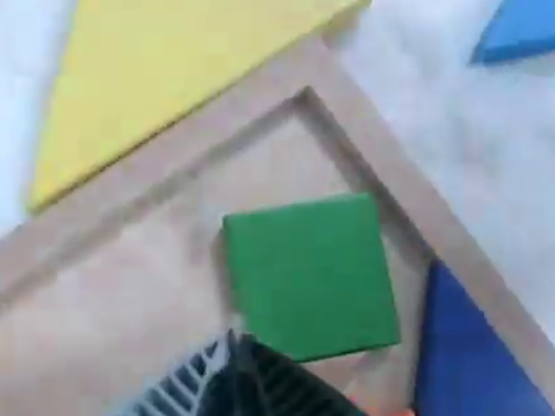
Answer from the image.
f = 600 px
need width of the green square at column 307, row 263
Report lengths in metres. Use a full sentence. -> Width-wise, the green square at column 307, row 263 comes in at 0.035 m.
